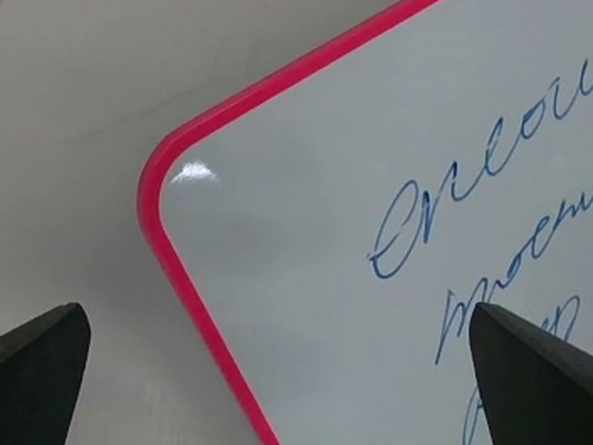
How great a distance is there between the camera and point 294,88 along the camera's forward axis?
0.680 feet

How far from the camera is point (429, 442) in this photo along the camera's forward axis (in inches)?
11.62

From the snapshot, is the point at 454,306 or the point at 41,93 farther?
the point at 41,93

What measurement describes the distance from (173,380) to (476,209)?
18.6cm

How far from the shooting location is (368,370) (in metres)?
0.261

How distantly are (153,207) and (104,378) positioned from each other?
185mm

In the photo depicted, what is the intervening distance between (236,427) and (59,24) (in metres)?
0.257

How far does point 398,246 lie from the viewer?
0.251m

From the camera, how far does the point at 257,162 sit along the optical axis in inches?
8.14

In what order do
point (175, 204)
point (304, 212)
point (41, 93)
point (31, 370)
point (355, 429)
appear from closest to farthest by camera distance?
point (31, 370), point (175, 204), point (304, 212), point (355, 429), point (41, 93)

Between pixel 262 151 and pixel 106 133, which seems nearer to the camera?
pixel 262 151

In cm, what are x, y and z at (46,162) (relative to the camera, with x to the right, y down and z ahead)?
(-14.1, -3.4, 36.9)

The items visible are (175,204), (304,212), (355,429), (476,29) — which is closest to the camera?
(175,204)

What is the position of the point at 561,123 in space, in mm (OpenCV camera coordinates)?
(113, -42, 284)

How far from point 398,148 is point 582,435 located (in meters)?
0.154

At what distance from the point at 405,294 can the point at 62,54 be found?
25.6 cm

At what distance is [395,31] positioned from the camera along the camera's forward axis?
223mm

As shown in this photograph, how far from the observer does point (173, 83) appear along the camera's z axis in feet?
1.312

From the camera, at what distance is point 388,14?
0.219 m

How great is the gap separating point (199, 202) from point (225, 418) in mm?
191

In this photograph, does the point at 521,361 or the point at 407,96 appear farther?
the point at 407,96

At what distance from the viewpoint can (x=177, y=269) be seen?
20.1 cm

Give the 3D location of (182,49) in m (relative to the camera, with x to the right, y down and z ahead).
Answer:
(-0.070, -0.106, 0.408)
